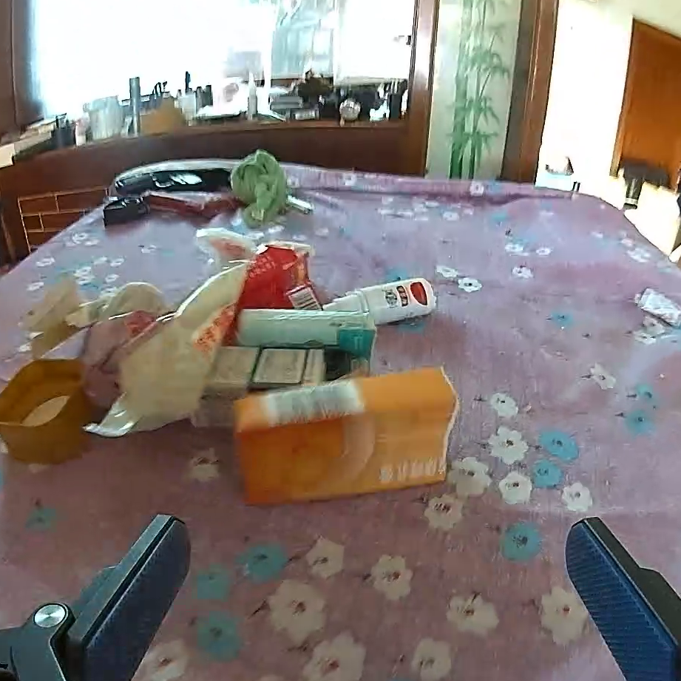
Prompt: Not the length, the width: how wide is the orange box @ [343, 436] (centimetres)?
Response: approximately 5.7 cm

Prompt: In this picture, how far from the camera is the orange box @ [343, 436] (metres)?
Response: approximately 0.207 m

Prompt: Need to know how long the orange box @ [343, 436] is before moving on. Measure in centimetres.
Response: approximately 10.6 cm

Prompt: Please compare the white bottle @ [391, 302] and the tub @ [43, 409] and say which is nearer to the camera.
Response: the tub

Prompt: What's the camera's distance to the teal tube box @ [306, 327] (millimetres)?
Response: approximately 246 mm

